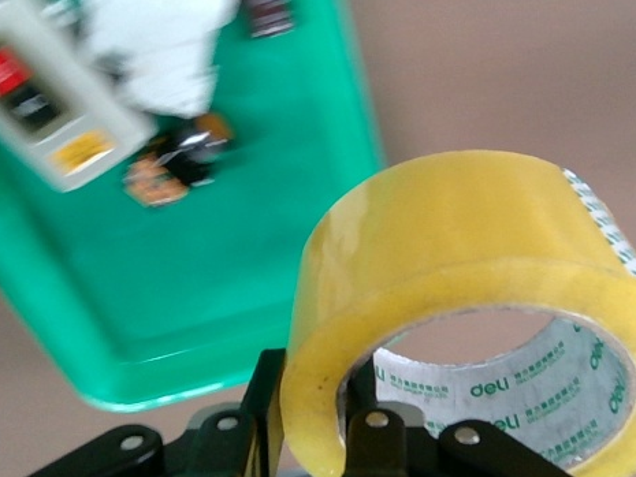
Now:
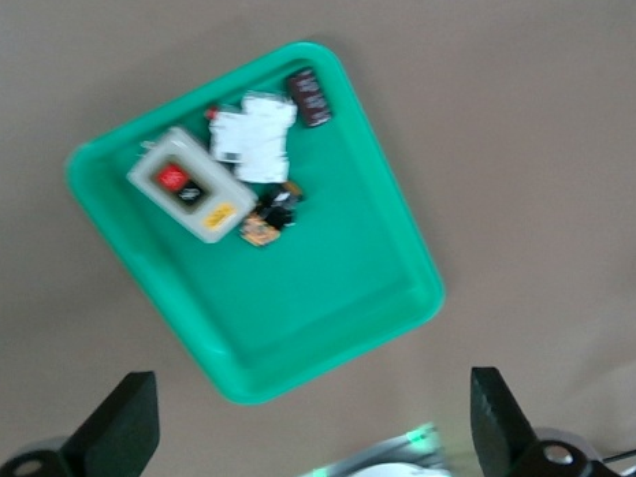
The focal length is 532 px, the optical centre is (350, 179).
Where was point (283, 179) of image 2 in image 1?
[200, 111]
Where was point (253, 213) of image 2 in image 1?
[147, 156]
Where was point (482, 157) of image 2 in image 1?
[510, 136]
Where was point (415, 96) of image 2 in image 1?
[433, 22]
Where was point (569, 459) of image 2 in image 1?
on the gripper
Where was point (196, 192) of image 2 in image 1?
[40, 105]
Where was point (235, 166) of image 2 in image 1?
[121, 76]
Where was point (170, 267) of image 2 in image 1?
[14, 210]
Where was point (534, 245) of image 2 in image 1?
hidden
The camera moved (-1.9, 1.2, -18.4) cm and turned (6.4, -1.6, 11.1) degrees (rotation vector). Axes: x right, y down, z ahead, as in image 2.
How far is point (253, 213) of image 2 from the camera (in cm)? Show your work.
In image 1: (147, 156)
Lens distortion: small
Without the rotation = (147, 156) rotated by (-6.4, 1.6, -11.1) degrees = (168, 253)
Disparity in x = 168 − 253 = -85 px
Pixels from centre = 168 − 350 = -182 px
Depth = (focal length × move right − pixels from centre × move ahead) ÷ disparity = (532 × (-1.9) − (-182) × (-18.4)) ÷ (-85) = (-1010.8 − 3348.8) ÷ (-85) = -4359.6 ÷ (-85) = 51.3 cm
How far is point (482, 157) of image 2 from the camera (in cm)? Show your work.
In image 1: (510, 136)
Lens distortion: small
Without the rotation = (510, 136) rotated by (-6.4, 1.6, -11.1) degrees = (520, 164)
Disparity in x = 520 − 482 = 38 px
Pixels from centre = 520 − 350 = 170 px
Depth = (focal length × move right − pixels from centre × move ahead) ÷ disparity = (532 × (-1.9) − 170 × (-18.4)) ÷ 38 = (-1010.8 − (-3128)) ÷ 38 = 2117.2 ÷ 38 = 55.7 cm
